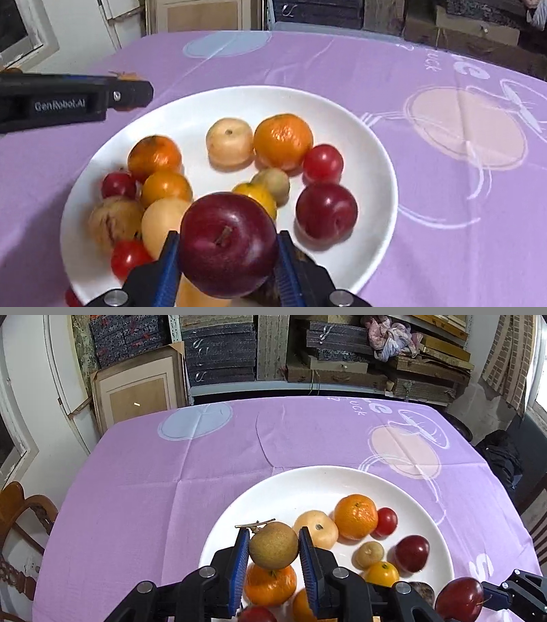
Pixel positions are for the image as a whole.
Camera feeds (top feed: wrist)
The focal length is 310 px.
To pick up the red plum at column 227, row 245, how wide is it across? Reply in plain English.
It's about 0.035 metres across.
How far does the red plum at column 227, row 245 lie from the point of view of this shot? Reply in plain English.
It's 0.101 metres away.
